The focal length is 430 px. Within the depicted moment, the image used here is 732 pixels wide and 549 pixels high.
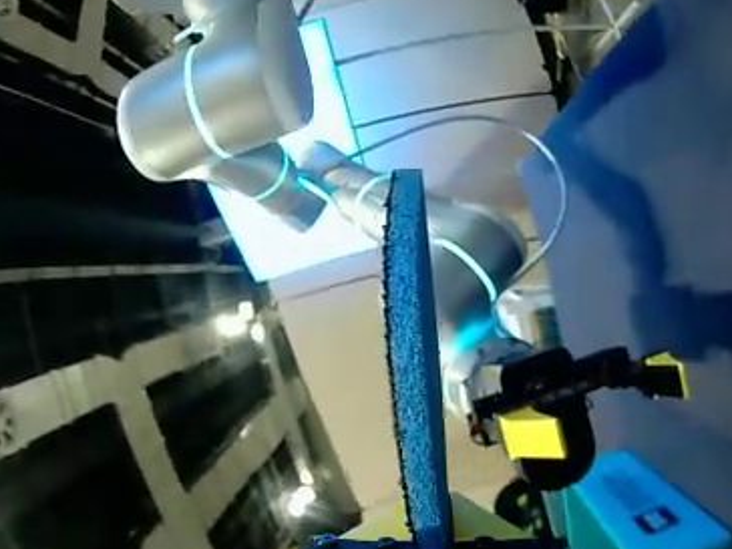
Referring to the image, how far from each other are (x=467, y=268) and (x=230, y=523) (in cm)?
518.9

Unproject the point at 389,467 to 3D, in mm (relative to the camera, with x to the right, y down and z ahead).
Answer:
(127, 1286, 2644)

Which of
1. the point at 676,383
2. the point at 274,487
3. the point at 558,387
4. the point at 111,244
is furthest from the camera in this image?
the point at 274,487

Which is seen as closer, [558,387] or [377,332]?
[558,387]

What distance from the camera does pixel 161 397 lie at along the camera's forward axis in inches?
162.90

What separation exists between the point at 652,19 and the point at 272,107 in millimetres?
411

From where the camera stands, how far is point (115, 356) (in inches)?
145.72

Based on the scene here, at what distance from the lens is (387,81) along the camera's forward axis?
2.161 m

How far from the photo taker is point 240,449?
5.049 m

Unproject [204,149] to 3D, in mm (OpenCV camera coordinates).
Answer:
(-151, -117, 363)

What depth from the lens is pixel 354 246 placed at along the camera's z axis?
1966 millimetres

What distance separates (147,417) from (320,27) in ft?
13.047

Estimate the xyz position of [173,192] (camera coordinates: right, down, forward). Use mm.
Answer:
(-2603, -1156, 5266)

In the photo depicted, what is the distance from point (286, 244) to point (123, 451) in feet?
9.964

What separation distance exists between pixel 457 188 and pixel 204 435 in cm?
409.3

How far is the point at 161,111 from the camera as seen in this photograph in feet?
1.077

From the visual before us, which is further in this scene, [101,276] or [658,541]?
[101,276]

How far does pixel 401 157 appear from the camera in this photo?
221.3 centimetres

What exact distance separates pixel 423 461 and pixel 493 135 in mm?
2334

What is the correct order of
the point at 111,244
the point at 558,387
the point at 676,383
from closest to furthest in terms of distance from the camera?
the point at 676,383
the point at 558,387
the point at 111,244

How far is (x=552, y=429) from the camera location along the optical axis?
18.6cm

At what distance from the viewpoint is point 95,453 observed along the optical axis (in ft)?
9.957

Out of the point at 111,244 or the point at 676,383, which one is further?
the point at 111,244
